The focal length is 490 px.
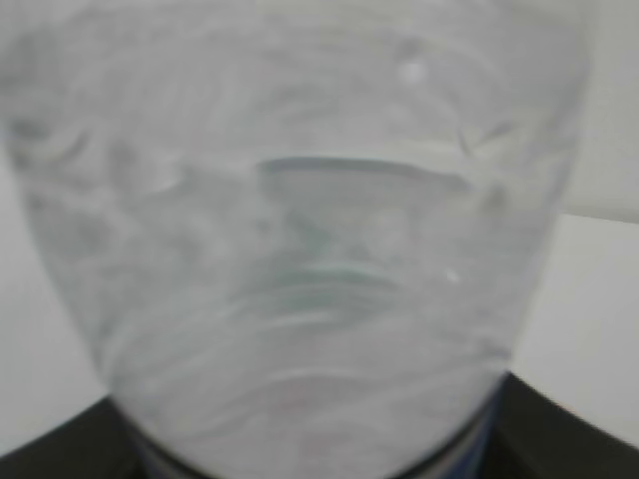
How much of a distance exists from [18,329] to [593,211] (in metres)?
0.418

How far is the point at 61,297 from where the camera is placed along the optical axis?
0.320m

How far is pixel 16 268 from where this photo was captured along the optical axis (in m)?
0.351

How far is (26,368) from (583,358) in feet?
0.996

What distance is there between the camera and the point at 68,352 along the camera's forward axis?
28.1 centimetres

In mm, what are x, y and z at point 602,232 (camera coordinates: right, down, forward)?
(208, 8, 366)

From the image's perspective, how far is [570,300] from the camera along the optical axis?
305 mm

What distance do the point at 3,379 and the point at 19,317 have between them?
2.01 inches

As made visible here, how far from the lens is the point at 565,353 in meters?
0.270

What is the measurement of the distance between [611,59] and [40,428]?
1.318 ft

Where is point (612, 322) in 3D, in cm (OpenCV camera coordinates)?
(16.9, 6.0, 28.8)

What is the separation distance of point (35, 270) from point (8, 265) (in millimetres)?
24

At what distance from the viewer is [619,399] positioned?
24.3 cm

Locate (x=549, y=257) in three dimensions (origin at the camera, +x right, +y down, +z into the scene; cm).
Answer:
(15.7, 2.6, 34.1)

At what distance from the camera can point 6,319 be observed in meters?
0.306

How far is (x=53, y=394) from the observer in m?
0.257

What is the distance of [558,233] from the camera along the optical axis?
0.367 metres
